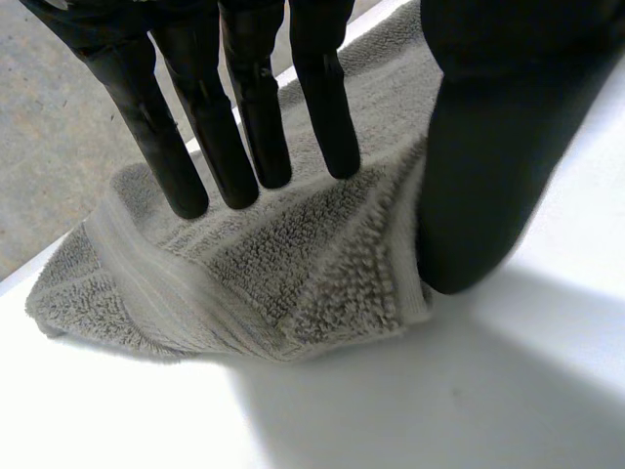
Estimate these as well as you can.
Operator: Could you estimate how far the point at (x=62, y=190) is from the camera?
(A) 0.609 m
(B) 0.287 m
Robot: (A) 0.609 m
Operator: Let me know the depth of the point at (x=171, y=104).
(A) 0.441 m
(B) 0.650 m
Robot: (B) 0.650 m
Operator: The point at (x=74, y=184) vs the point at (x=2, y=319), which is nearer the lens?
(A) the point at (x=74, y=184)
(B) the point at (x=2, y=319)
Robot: (B) the point at (x=2, y=319)
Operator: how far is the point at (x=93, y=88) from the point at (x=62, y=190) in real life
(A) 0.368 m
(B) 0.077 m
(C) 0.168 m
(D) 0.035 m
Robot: (C) 0.168 m
